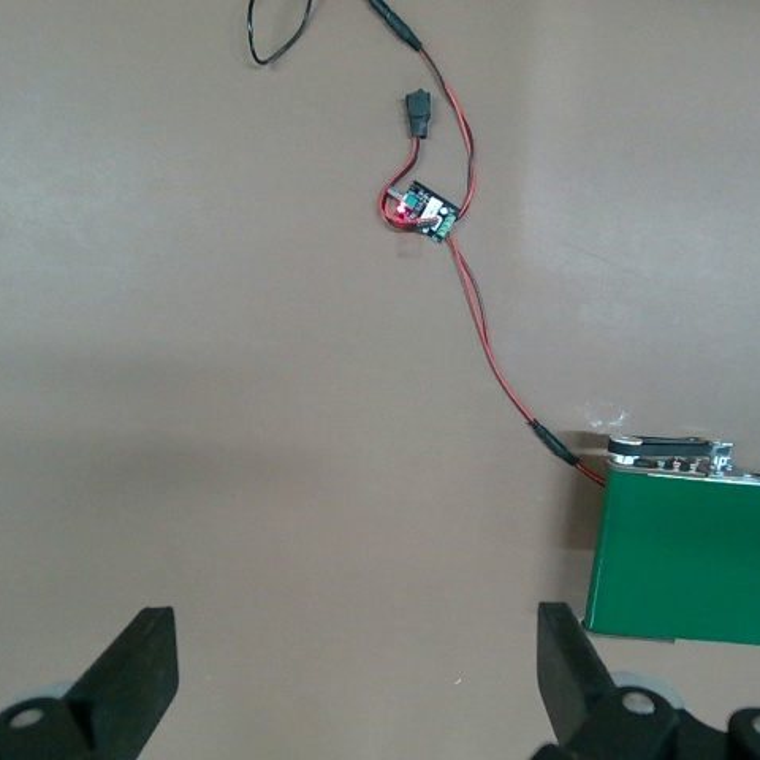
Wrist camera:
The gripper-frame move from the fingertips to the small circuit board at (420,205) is 2.8 cm right, 18.9 cm up and 39.5 cm forward.
